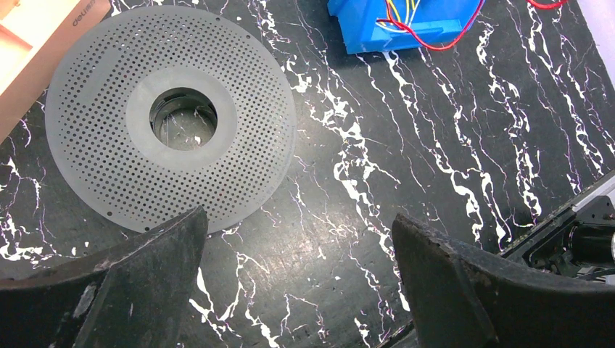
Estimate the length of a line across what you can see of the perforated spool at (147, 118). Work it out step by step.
Actual span ≈ 19.8 cm
Endpoints: (45, 117), (296, 120)
Apparent span = √((296 − 45)² + (120 − 117)²) = 251 px
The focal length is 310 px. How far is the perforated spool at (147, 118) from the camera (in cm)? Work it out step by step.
Depth = focal length × actual span / apparent span = 310 × 19.8 / 251 = 24.5 cm
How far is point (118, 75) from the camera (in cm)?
25.1
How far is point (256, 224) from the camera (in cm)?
34.0
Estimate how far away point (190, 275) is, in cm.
12.9
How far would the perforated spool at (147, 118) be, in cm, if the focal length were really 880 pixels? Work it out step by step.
Depth = focal length × actual span / apparent span = 880 × 19.8 / 251 = 69.4 cm
